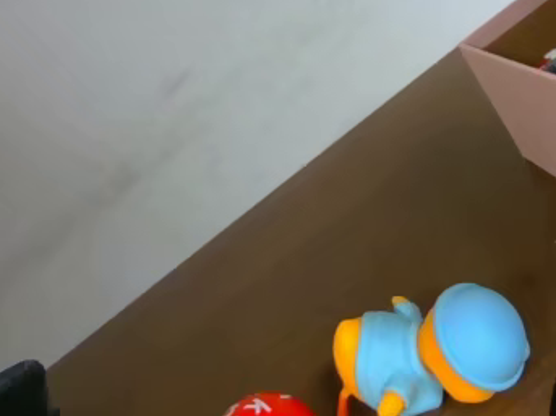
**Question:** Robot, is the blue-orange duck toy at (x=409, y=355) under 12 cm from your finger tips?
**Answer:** no

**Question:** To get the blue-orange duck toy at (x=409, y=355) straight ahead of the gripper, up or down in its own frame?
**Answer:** down

